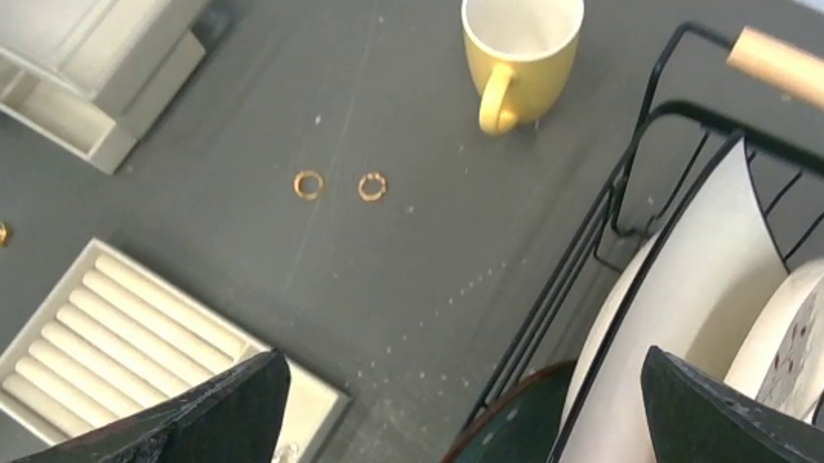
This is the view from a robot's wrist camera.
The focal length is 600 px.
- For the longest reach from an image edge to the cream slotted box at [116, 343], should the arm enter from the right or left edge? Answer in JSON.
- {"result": "right"}
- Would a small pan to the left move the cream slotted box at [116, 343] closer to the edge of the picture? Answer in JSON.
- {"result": "no"}
